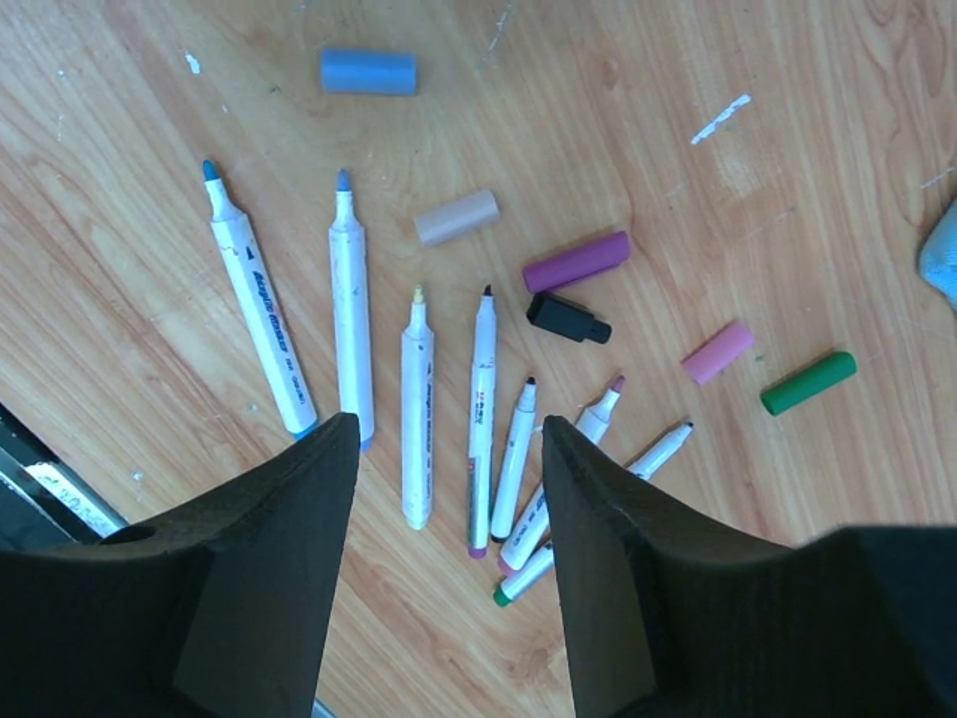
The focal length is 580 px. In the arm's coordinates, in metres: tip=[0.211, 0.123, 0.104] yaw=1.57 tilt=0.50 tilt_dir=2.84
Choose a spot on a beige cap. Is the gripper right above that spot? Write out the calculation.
Beige cap: at (470, 213)
Spot straight below the gripper: (423, 322)
Offset right in the picture ≈ 0.018 m
Offset up in the picture ≈ 0.042 m
Picture right, in the arm's axes = (cos(yaw), sin(yaw)) = (cos(1.57), sin(1.57)) = (0.001, 1.000)
Picture up, in the arm's axes = (-sin(yaw), cos(yaw)) = (-1.000, 0.001)
Move = offset right × picture right + offset up × picture up = 0.018 × (0.001, 1.000) + 0.042 × (-1.000, 0.001) = (-0.042, 0.018) m
Target = tip + move = (0.211, 0.123) + (-0.042, 0.018) = (0.169, 0.141) m
Distance to move = √((-0.042)² + 0.018²) = 0.046 m
Lined up (within 0.02 m)? 0.046 ≥ 0.02, so no
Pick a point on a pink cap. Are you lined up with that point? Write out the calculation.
Pink cap: at (733, 340)
Spot straight below the gripper: (423, 322)
Offset right in the picture ≈ 0.133 m
Offset up in the picture ≈ -0.014 m
Picture right, in the arm's axes = (cos(yaw), sin(yaw)) = (cos(1.57), sin(1.57)) = (0.001, 1.000)
Picture up, in the arm's axes = (-sin(yaw), cos(yaw)) = (-1.000, 0.001)
Move = offset right × picture right + offset up × picture up = 0.133 × (0.001, 1.000) + (-0.014) × (-1.000, 0.001) = (0.014, 0.133) m
Target = tip + move = (0.211, 0.123) + (0.014, 0.133) = (0.225, 0.256) m
Distance to move = √(0.014² + 0.133²) = 0.134 m
Lined up (within 0.02 m)? 0.134 ≥ 0.02, so no
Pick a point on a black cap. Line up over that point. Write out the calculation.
Black cap: at (549, 313)
Spot straight below the gripper: (423, 322)
Offset right in the picture ≈ 0.049 m
Offset up in the picture ≈ 0.003 m
Picture right, in the arm's axes = (cos(yaw), sin(yaw)) = (cos(1.57), sin(1.57)) = (0.001, 1.000)
Picture up, in the arm's axes = (-sin(yaw), cos(yaw)) = (-1.000, 0.001)
Move = offset right × picture right + offset up × picture up = 0.049 × (0.001, 1.000) + 0.003 × (-1.000, 0.001) = (-0.003, 0.049) m
Target = tip + move = (0.211, 0.123) + (-0.003, 0.049) = (0.208, 0.172) m
Distance to move = √((-0.003)² + 0.049²) = 0.049 m
Lined up before the move (within 0.02 m)? 0.049 ≥ 0.02, so no
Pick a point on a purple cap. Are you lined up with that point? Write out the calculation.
Purple cap: at (606, 253)
Spot straight below the gripper: (423, 322)
Offset right in the picture ≈ 0.071 m
Offset up in the picture ≈ 0.026 m
Picture right, in the arm's axes = (cos(yaw), sin(yaw)) = (cos(1.57), sin(1.57)) = (0.001, 1.000)
Picture up, in the arm's axes = (-sin(yaw), cos(yaw)) = (-1.000, 0.001)
Move = offset right × picture right + offset up × picture up = 0.071 × (0.001, 1.000) + 0.026 × (-1.000, 0.001) = (-0.026, 0.071) m
Target = tip + move = (0.211, 0.123) + (-0.026, 0.071) = (0.185, 0.194) m
Distance to move = √((-0.026)² + 0.071²) = 0.076 m
Lined up (within 0.02 m)? 0.076 ≥ 0.02, so no
